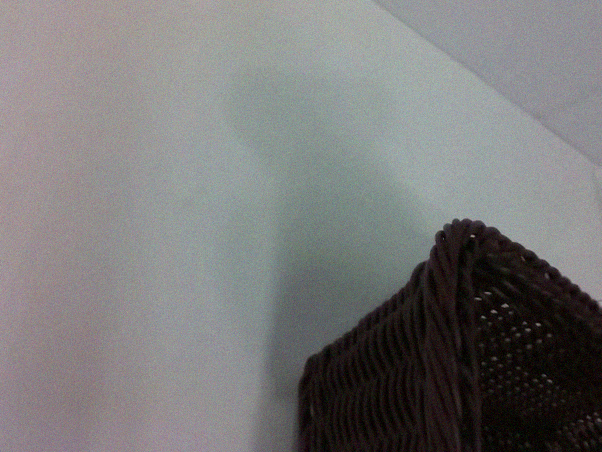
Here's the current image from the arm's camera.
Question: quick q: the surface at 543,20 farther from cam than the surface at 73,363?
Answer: yes

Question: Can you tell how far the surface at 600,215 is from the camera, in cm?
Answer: 55.3 centimeters

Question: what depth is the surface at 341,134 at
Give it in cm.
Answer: 34.8 centimeters

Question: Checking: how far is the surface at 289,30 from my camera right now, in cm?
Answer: 35.2 centimeters

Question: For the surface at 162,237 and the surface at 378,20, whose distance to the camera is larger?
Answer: the surface at 378,20

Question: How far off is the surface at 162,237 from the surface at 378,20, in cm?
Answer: 26.3 centimeters

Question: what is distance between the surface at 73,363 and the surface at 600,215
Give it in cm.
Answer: 51.1 centimeters

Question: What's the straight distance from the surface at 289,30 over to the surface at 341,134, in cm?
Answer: 7.1 centimeters

